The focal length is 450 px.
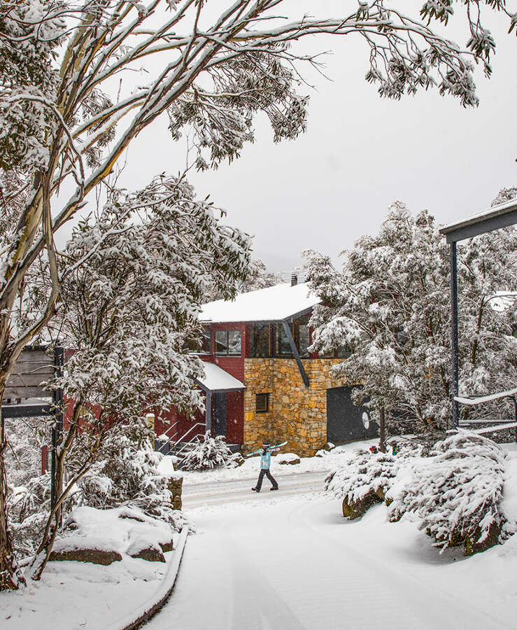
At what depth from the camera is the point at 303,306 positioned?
17.8 meters

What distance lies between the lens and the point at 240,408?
62.7 feet

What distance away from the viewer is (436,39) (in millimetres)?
4879

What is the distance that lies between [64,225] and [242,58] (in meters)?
3.31

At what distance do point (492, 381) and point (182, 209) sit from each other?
948 centimetres

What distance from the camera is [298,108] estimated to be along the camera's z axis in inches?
254

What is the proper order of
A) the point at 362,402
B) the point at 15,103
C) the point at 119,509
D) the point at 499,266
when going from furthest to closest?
the point at 362,402, the point at 499,266, the point at 119,509, the point at 15,103

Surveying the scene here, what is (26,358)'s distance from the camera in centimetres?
518

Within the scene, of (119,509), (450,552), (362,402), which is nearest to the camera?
(450,552)

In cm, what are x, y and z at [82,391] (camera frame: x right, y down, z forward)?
(-171, 75, 439)

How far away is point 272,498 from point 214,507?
166 cm

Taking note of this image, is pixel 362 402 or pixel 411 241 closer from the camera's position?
pixel 411 241

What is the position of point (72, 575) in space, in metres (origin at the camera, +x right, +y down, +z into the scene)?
(-1.94, 2.71, 4.71)

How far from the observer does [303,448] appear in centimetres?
1800

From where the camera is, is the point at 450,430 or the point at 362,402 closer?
the point at 450,430

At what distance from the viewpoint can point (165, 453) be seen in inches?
723

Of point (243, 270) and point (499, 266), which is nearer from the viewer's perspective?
point (243, 270)

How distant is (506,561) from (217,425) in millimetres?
16467

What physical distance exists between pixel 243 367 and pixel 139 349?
15.0 meters

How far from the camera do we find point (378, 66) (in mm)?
5637

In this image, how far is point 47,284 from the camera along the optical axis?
495cm

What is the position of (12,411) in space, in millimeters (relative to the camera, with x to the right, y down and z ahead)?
(-2793, 1091, 5125)

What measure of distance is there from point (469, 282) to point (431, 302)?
1.11 m
